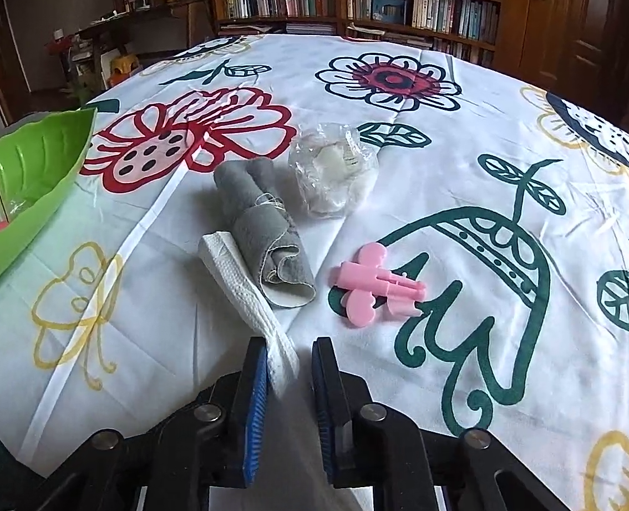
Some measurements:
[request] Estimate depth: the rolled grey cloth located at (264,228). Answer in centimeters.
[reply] Around 14.2 centimeters.
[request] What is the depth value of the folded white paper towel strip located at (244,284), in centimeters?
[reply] Around 13.6 centimeters.
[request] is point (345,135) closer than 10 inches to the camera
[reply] Yes.
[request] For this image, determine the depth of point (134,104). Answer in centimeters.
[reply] Around 29.6 centimeters.
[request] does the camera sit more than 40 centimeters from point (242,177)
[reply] No.
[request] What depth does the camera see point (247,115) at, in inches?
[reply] Around 10.0 inches.
